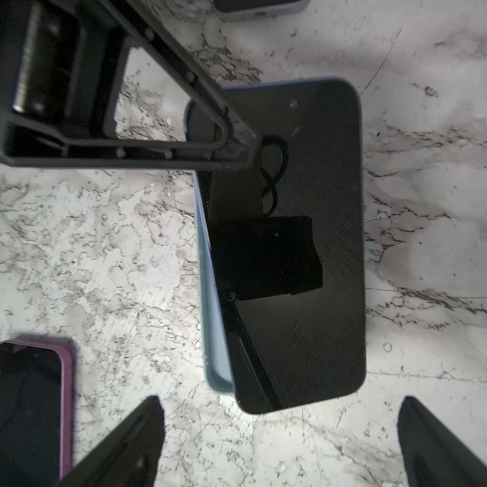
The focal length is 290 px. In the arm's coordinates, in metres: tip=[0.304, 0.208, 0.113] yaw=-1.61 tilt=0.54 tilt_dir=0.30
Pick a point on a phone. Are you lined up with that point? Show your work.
Phone: at (33, 365)
Spot straight below the gripper: (299, 363)
Error right in the picture ≈ -0.219 m
Error up in the picture ≈ -0.031 m
Picture right, in the arm's axes = (cos(yaw), sin(yaw)) = (cos(-1.61), sin(-1.61)) = (-0.039, -0.999)
Picture up, in the arm's axes = (-sin(yaw), cos(yaw)) = (0.999, -0.039)
Move = error right × picture right + error up × picture up = -0.219 × (-0.039, -0.999) + (-0.031) × (0.999, -0.039) = (-0.022, 0.220) m
Goal = tip + move = (0.304, 0.208) + (-0.022, 0.220) = (0.282, 0.428) m
Length of the move = √((-0.022)² + 0.220²) = 0.221 m
Lined up (within 0.02 m)? 0.221 ≥ 0.02, so no
